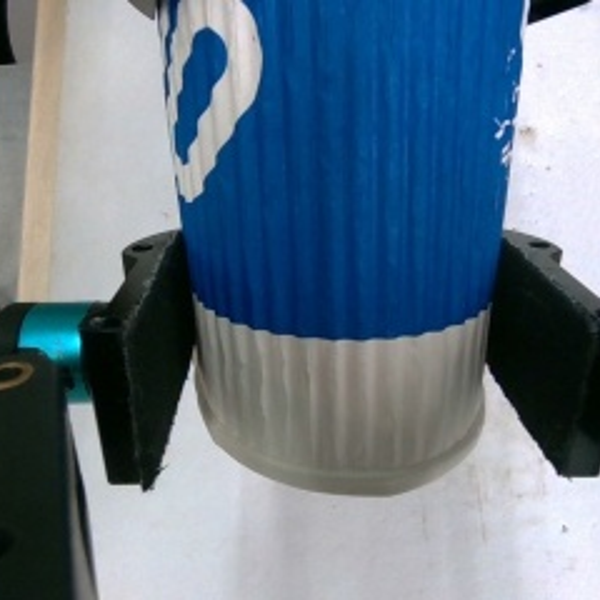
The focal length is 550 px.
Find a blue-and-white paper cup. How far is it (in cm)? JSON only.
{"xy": [341, 98], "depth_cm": 6.9}
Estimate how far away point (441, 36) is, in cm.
6.6
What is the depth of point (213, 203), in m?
0.080
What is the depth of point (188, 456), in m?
0.202
